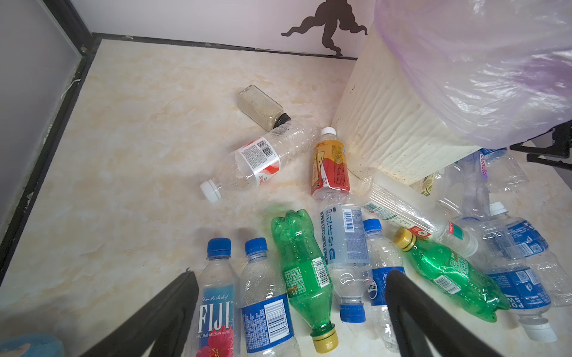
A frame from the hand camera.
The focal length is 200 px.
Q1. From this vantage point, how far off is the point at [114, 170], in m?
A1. ~0.31 metres

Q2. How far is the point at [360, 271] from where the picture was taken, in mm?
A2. ~265 millimetres

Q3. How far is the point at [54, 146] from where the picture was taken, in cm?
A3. ~33 centimetres

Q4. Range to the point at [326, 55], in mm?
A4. ~603 millimetres

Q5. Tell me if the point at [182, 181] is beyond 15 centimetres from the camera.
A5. yes

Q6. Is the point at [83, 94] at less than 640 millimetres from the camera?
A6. yes

